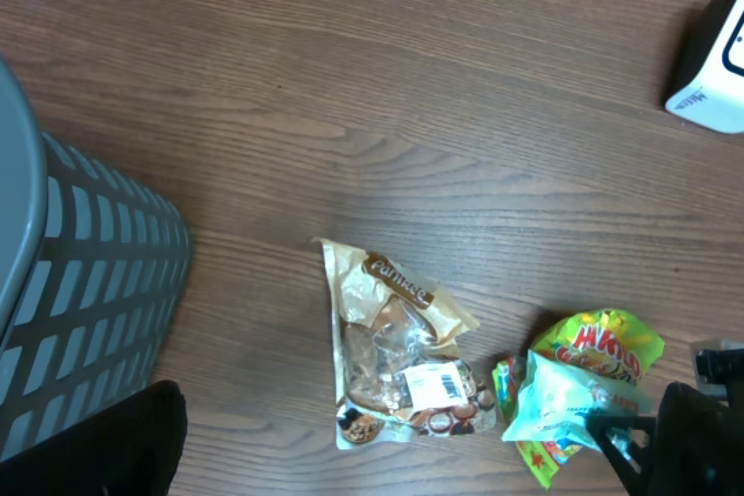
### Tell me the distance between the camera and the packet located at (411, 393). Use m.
Estimated at 0.392m.

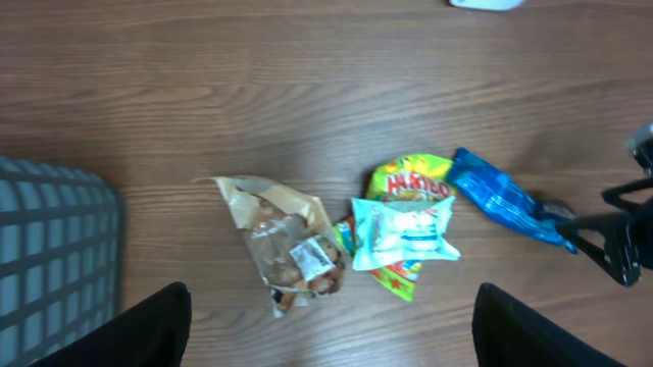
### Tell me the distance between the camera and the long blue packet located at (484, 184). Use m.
Estimated at 0.397m.

